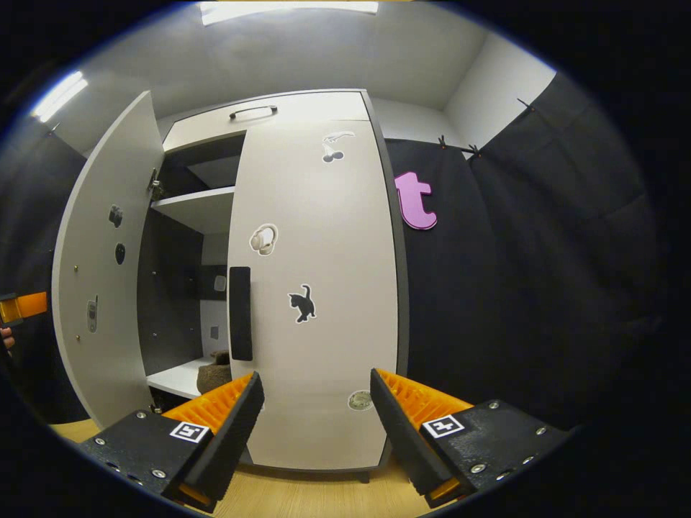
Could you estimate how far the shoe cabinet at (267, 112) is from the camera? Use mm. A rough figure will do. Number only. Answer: 390
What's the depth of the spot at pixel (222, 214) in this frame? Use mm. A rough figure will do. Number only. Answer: 494
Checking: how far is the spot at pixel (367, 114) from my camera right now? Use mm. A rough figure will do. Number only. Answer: 390
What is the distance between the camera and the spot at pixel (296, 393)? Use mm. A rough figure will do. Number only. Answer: 267
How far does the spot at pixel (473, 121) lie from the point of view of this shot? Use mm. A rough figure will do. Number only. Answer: 1233
